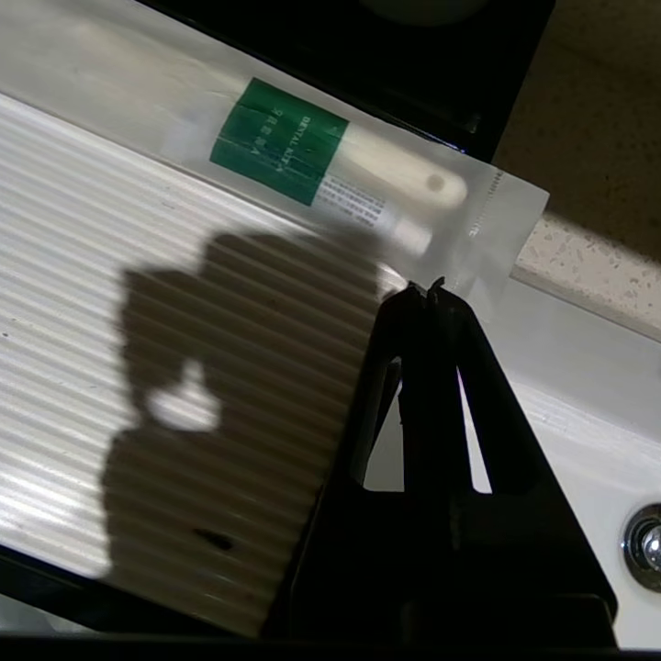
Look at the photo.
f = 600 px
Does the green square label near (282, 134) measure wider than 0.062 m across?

no

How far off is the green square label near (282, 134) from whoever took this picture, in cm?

16.4 cm

